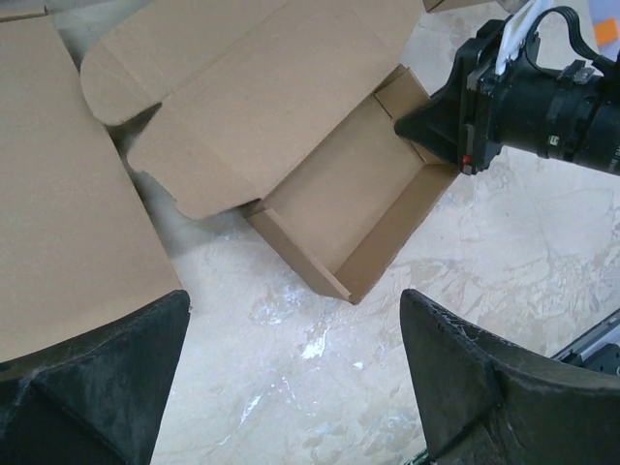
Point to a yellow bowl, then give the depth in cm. Not in frame.
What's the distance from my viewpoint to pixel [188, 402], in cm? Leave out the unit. 27.3
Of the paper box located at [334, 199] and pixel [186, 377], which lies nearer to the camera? pixel [186, 377]
